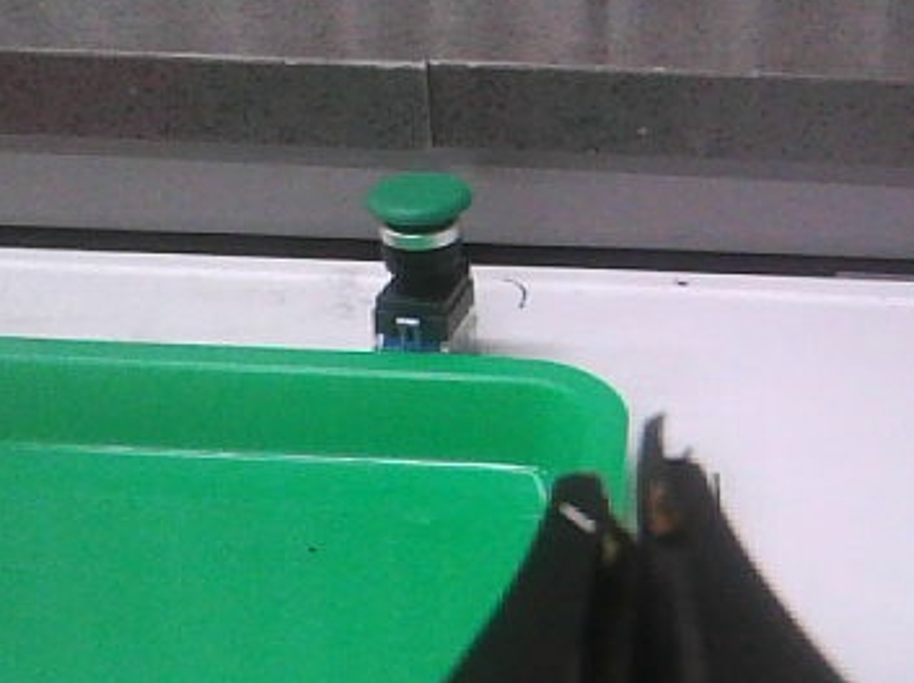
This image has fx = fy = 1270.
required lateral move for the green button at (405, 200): left
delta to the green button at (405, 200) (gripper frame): left by 7.6 cm, down by 7.8 cm and forward by 32.1 cm
